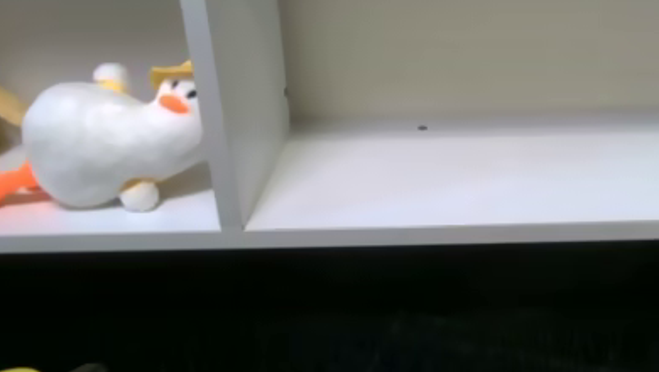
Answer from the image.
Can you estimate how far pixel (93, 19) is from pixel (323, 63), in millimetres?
It comes to 184 mm.
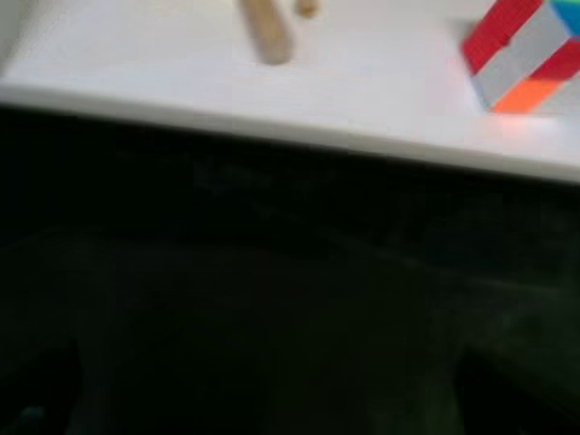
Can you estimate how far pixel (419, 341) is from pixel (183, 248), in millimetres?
It comes to 159 mm.
